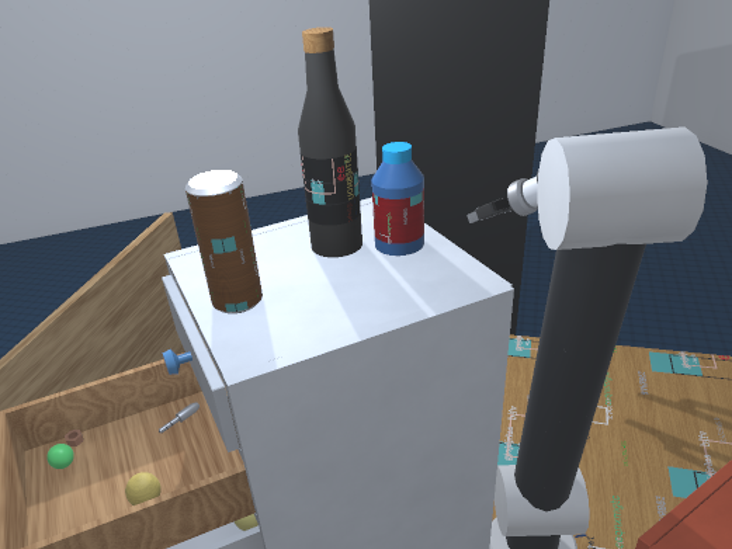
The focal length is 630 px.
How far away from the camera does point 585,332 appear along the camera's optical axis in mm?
624

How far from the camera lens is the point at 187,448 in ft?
2.383

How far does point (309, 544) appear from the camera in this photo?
67.1 centimetres

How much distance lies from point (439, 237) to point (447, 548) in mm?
401

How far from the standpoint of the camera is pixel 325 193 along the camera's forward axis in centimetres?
67.1

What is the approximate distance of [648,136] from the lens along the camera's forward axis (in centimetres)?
54.0

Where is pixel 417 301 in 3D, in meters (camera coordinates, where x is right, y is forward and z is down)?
(0.050, 0.624, 0.027)

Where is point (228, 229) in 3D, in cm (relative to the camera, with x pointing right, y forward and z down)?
(-12.7, 57.3, -4.1)

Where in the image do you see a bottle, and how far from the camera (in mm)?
(328,153), 649 mm

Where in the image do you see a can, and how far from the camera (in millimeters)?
(225, 240), 577 millimeters

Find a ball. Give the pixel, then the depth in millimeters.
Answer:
(142, 487), 634 millimeters

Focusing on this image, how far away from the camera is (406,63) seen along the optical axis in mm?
1646

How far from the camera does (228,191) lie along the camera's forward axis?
55.9cm

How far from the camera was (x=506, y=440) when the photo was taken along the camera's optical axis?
1.137 metres
